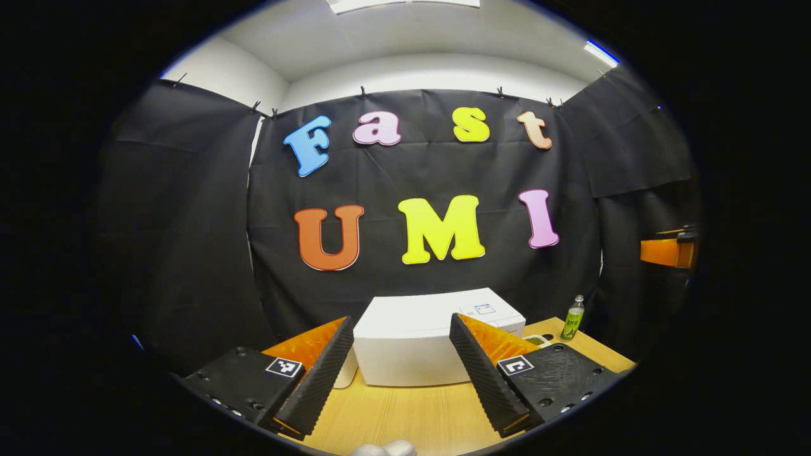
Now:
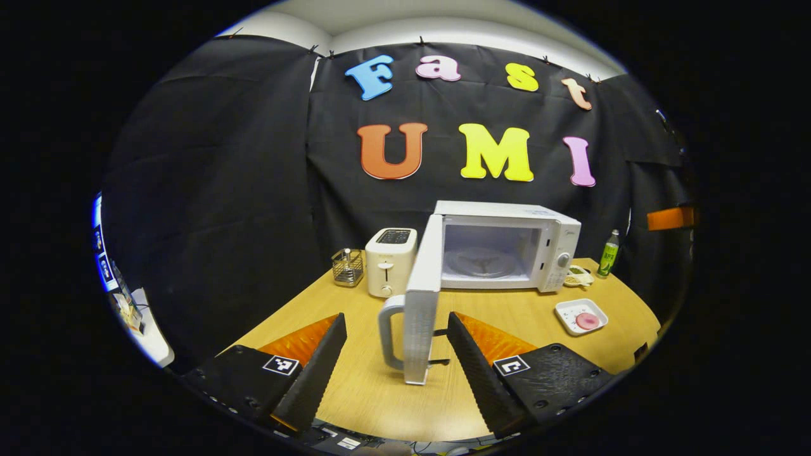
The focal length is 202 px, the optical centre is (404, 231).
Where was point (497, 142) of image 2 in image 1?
[441, 217]
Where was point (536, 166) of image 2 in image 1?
[488, 238]
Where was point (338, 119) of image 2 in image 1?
[277, 199]
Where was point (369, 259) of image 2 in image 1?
hidden
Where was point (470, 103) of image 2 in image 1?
[411, 172]
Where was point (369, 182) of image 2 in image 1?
[310, 272]
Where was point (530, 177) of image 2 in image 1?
[480, 252]
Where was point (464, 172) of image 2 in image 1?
[405, 259]
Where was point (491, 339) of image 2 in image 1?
on the gripper
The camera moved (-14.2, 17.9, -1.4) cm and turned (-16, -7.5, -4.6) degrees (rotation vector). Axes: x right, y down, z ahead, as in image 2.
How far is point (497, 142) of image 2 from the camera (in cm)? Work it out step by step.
Same point in image 1: (441, 217)
Lens distortion: too large to triangulate
Depth by eye ≈ 74.2 cm
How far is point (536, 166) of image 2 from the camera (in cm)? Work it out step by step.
Same point in image 1: (488, 238)
Lens distortion: too large to triangulate
Depth by eye ≈ 73.0 cm
